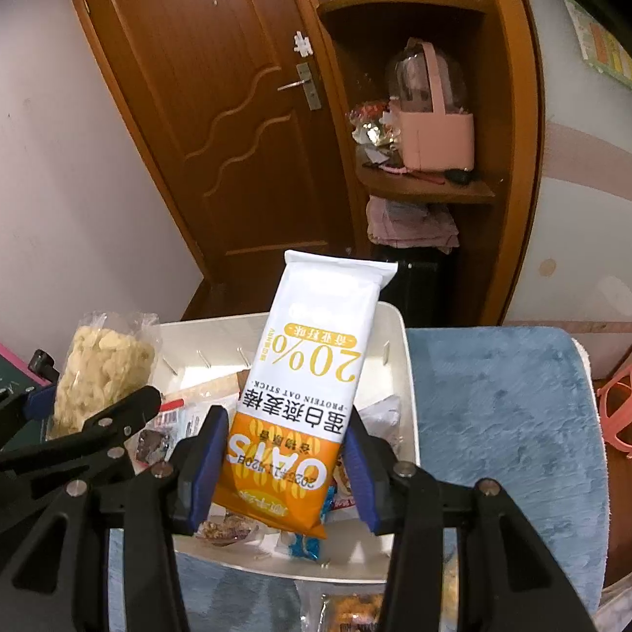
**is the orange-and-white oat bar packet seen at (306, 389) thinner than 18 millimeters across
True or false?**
false

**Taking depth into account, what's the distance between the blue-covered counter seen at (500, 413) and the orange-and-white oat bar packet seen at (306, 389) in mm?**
272 millimeters

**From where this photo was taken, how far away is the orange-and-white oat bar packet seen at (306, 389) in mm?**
108 millimeters

